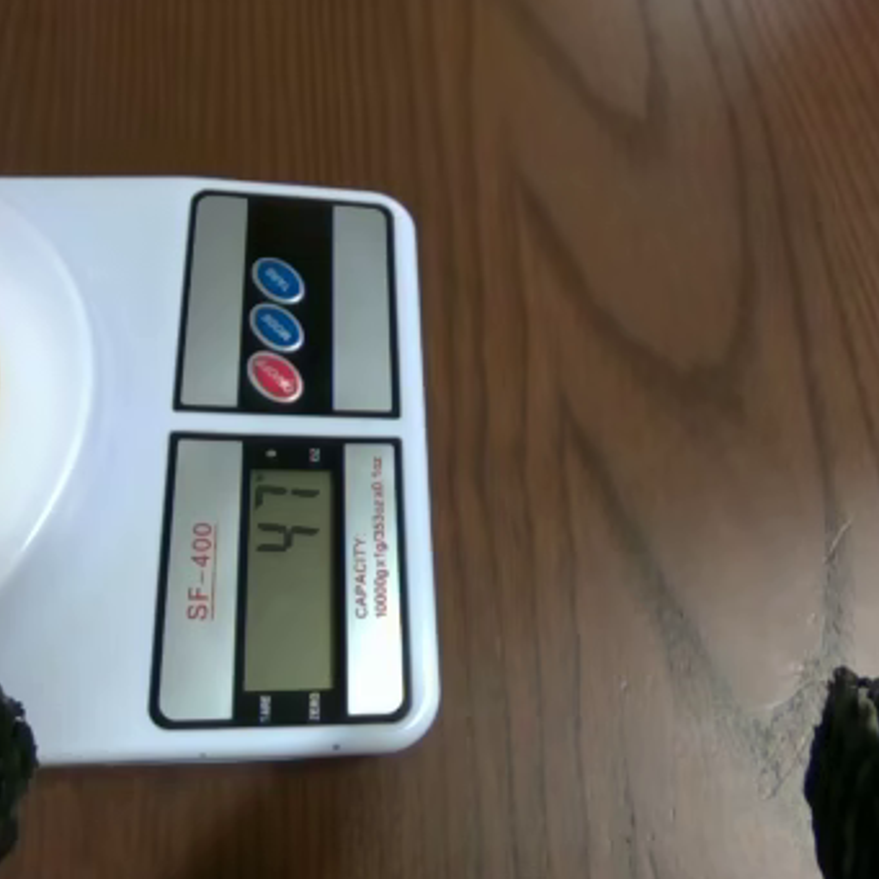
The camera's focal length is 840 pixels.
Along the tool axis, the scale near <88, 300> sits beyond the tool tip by 14 centimetres.
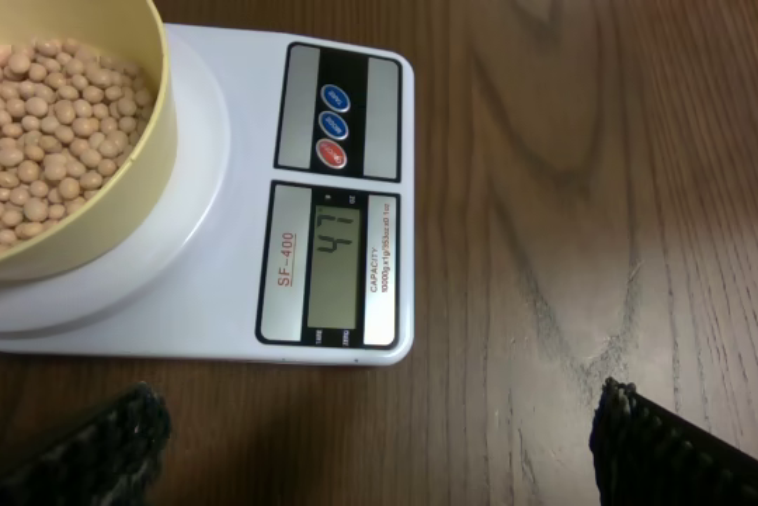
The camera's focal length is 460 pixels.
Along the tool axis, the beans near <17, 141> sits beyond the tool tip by 9 centimetres.
